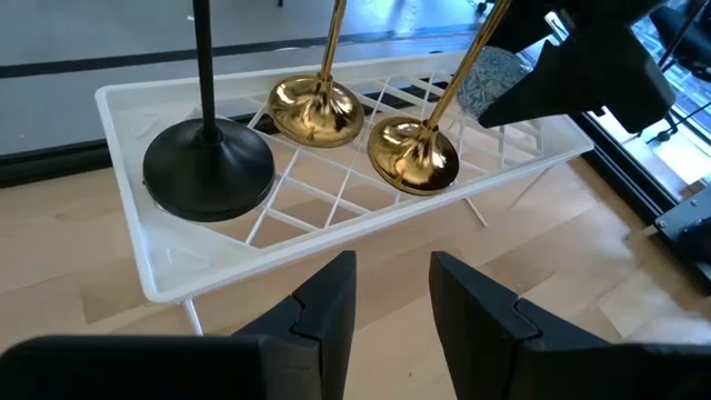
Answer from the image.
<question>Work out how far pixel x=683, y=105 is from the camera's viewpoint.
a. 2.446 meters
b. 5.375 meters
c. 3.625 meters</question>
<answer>a</answer>
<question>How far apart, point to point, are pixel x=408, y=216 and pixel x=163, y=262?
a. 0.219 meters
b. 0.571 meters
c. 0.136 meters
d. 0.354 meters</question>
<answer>c</answer>
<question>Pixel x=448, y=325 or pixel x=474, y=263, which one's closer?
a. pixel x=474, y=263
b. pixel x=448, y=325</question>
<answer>b</answer>
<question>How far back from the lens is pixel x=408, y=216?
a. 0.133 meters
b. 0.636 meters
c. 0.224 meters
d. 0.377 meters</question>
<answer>c</answer>
